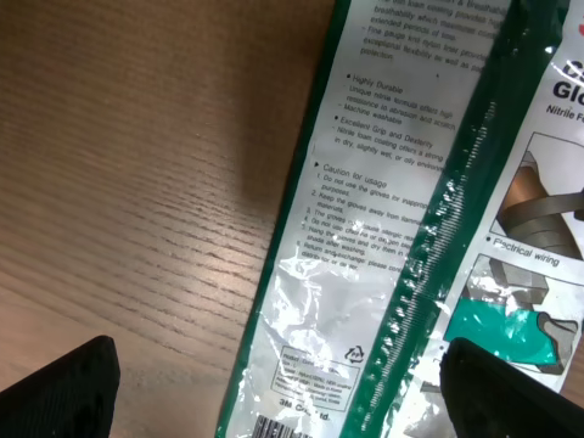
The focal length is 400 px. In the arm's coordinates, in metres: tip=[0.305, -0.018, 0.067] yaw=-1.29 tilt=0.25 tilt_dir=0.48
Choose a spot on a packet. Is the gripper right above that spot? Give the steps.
Packet: at (437, 248)
Spot straight below the gripper: (284, 262)
Error right in the picture ≈ 0.061 m
Error up in the picture ≈ 0.009 m
Picture right, in the arm's axes = (cos(yaw), sin(yaw)) = (cos(-1.29), sin(-1.29)) = (0.277, -0.961)
Picture up, in the arm's axes = (-sin(yaw), cos(yaw)) = (0.961, 0.277)
Move = error right × picture right + error up × picture up = 0.061 × (0.277, -0.961) + 0.009 × (0.961, 0.277) = (0.026, -0.056) m
Goal = tip + move = (0.305, -0.018) + (0.026, -0.056) = (0.331, -0.074) m
Distance to move = √(0.026² + (-0.056)²) = 0.062 m
Lined up (within 0.02 m)? 0.062 ≥ 0.02, so no
